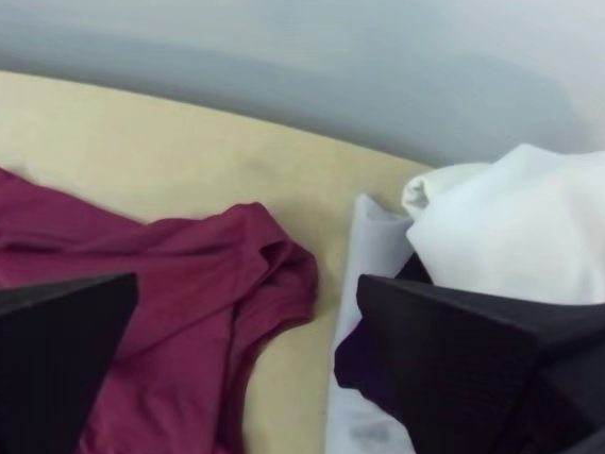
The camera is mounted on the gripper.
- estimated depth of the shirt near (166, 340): 8.3 inches.
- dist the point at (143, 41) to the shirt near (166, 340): 13.9 inches.
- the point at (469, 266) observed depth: 6.2 inches.
